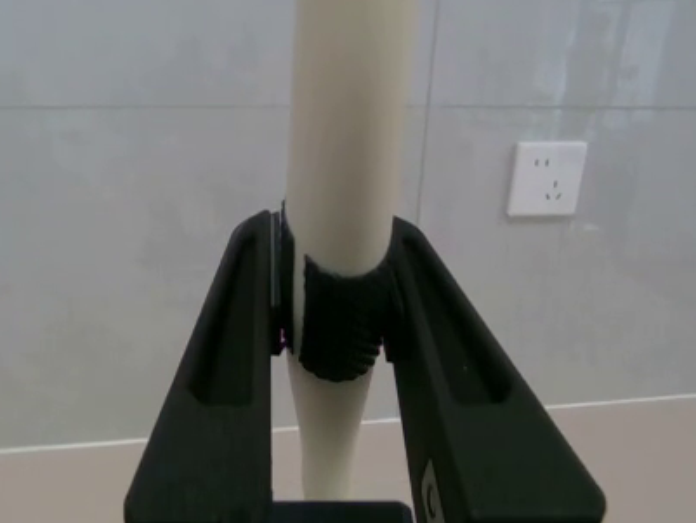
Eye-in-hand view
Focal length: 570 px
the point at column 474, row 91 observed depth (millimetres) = 632
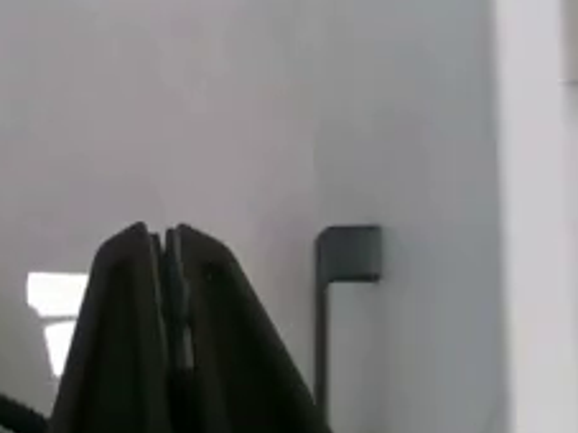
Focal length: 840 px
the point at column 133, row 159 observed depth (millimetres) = 667
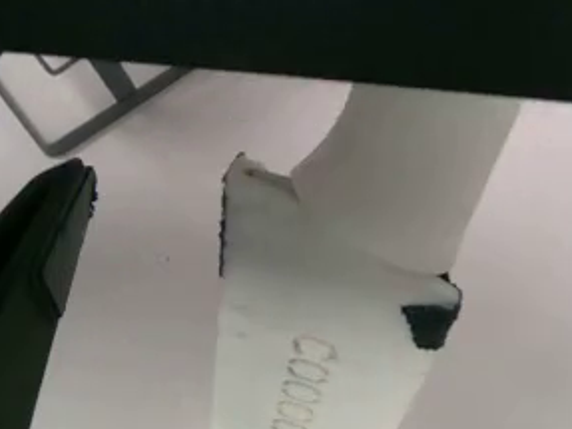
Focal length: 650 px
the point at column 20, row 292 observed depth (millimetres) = 93
